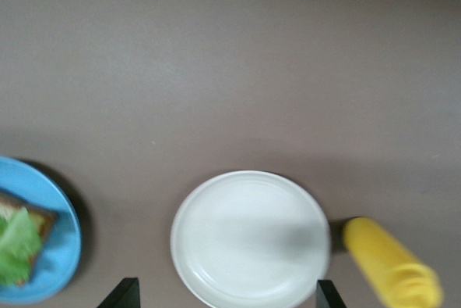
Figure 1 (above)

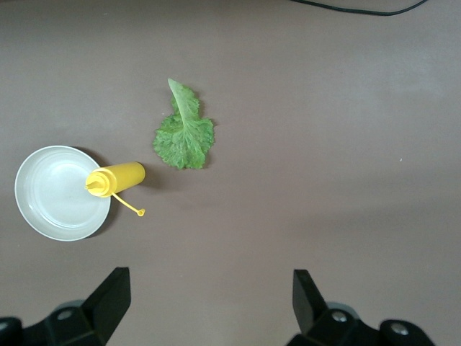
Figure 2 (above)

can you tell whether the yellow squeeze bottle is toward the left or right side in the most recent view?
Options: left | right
left
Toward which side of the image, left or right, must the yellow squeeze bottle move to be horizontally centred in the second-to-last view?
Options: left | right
left
